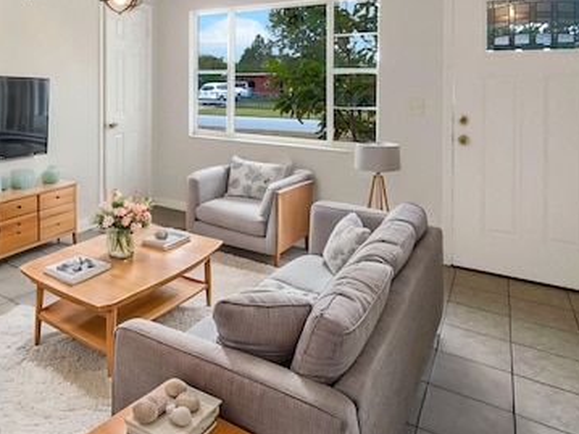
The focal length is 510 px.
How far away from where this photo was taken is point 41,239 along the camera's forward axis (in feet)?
13.3

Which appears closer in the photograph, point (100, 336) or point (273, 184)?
point (100, 336)

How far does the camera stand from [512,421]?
8.48 feet

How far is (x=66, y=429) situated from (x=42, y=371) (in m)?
0.50

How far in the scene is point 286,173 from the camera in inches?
192

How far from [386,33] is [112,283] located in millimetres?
3214

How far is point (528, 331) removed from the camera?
11.5ft

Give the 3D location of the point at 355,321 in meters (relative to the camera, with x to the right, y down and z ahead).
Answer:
(0.19, 0.32, 1.67)

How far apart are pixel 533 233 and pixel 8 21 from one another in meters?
4.48

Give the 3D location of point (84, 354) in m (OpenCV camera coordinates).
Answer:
(-1.12, 0.75, 2.72)

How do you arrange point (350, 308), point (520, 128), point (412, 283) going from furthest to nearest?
1. point (520, 128)
2. point (412, 283)
3. point (350, 308)

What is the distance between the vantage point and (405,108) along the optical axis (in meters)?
4.57

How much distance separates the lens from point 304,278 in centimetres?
292

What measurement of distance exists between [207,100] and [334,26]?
1.66 meters

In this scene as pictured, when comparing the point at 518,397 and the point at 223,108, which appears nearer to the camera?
the point at 518,397

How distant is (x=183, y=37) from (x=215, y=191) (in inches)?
78.8

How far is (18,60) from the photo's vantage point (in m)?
3.95

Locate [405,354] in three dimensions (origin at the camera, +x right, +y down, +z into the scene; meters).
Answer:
(0.43, 0.53, 2.17)

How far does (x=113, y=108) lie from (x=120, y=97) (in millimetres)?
170

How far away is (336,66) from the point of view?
4927 millimetres

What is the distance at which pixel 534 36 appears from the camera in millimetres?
4095

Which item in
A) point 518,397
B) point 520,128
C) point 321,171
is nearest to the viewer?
point 518,397

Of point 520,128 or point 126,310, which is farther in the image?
point 520,128
